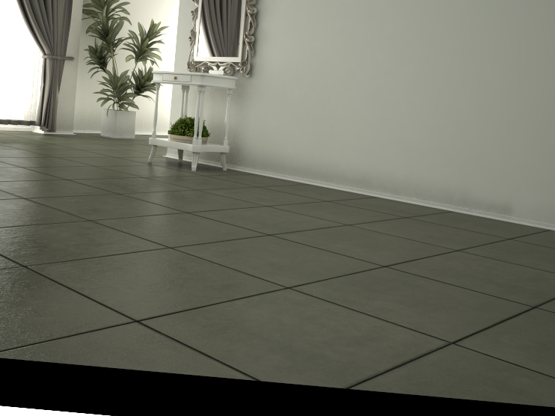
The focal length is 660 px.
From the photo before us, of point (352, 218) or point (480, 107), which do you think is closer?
point (352, 218)

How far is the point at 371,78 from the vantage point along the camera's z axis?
15.7 feet

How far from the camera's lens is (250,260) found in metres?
2.56

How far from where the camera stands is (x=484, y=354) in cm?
180

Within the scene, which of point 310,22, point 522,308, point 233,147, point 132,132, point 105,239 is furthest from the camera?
point 132,132

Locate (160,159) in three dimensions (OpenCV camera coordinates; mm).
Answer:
(-1081, -442, 6057)

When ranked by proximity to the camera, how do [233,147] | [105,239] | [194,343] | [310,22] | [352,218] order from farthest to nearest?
[233,147] → [310,22] → [352,218] → [105,239] → [194,343]

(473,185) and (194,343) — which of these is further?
(473,185)

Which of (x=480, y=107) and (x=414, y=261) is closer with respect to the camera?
(x=414, y=261)

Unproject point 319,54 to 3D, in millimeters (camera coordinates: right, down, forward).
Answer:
(329, -1202, 5100)

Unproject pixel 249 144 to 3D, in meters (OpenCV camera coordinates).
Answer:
(-0.24, -0.55, 5.66)

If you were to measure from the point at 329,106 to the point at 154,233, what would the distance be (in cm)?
255

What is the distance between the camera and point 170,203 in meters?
3.67

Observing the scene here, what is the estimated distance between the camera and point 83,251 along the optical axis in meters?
2.45

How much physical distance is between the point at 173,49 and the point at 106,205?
6.58 m

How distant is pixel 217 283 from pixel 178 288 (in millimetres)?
152

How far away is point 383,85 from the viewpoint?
4.74 metres

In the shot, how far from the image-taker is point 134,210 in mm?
3367

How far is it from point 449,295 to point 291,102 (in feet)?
10.6

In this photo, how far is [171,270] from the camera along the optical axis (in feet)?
7.58

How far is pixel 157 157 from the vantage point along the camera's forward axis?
6241mm

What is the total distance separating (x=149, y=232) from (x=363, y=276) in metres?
0.97

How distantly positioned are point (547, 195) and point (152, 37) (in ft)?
19.1
